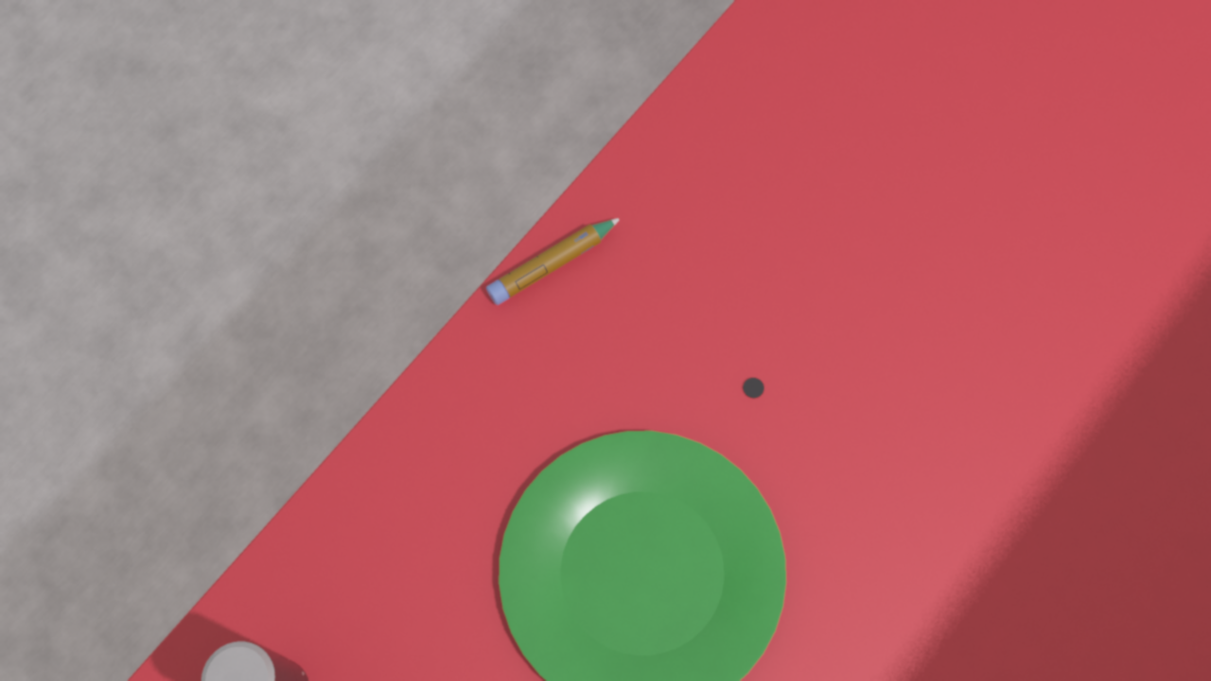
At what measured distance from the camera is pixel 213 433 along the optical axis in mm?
1931

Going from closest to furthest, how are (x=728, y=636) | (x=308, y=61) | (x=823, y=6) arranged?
(x=728, y=636) → (x=823, y=6) → (x=308, y=61)

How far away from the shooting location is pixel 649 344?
125.8 centimetres

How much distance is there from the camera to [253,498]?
74.93 inches

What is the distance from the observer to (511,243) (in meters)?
2.008

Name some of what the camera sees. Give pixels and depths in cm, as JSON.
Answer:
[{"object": "plate", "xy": [642, 564], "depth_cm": 119.6}, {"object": "marker", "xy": [549, 261], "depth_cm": 126.3}]

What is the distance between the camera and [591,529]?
3.956 ft

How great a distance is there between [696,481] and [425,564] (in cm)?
23.6

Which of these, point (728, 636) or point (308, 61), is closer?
point (728, 636)

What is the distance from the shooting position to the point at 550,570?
119.3 centimetres

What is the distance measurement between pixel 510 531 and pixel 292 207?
970 millimetres

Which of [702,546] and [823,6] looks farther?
[823,6]

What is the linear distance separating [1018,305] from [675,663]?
43.2cm

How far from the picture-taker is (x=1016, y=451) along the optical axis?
1226 mm

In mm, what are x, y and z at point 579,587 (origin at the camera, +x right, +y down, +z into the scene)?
(-21, 203, 1191)

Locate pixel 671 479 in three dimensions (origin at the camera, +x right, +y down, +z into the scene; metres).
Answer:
(0.055, 0.116, 1.213)

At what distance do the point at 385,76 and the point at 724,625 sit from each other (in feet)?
3.853

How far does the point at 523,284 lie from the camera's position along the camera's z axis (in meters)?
1.261
